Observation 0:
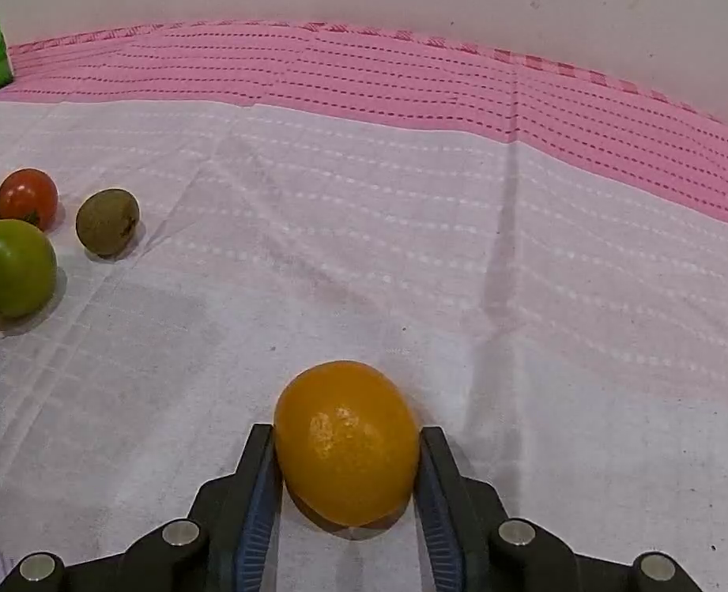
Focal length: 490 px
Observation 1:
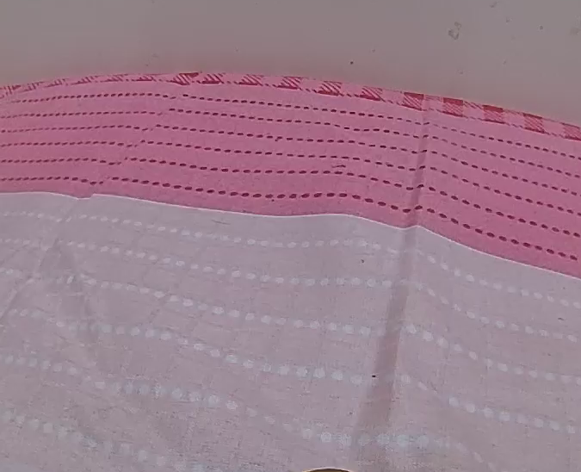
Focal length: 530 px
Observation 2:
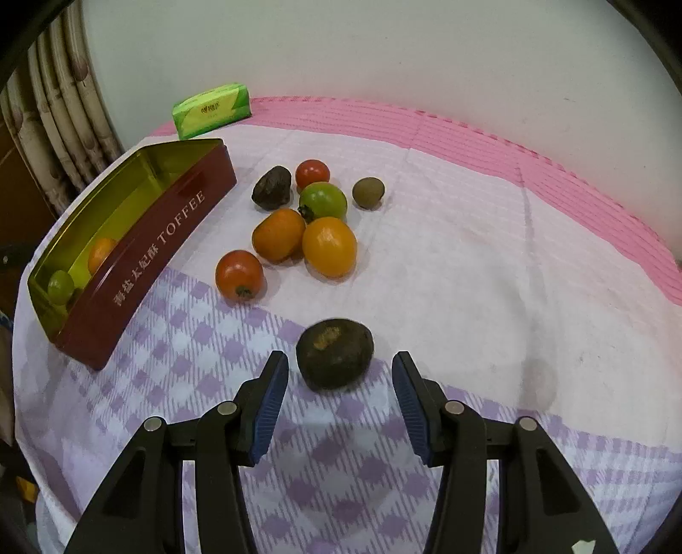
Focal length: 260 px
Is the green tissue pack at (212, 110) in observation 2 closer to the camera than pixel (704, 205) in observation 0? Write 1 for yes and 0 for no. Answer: 0
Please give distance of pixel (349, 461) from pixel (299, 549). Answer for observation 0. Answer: approximately 30 millimeters
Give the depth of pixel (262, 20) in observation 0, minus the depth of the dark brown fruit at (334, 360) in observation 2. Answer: 240 millimeters
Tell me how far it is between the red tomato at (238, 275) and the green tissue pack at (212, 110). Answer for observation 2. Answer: approximately 359 millimeters
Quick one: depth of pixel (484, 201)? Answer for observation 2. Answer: approximately 215 millimeters
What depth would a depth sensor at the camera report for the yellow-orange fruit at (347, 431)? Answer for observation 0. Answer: approximately 101 millimeters
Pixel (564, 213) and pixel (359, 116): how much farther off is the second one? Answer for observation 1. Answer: approximately 71 millimeters
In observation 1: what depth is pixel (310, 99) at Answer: approximately 312 millimeters
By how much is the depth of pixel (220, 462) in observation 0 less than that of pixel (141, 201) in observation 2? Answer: 117 millimeters
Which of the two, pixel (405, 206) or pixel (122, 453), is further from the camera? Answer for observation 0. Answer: pixel (405, 206)
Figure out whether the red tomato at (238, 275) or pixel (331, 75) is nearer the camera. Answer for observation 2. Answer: the red tomato at (238, 275)
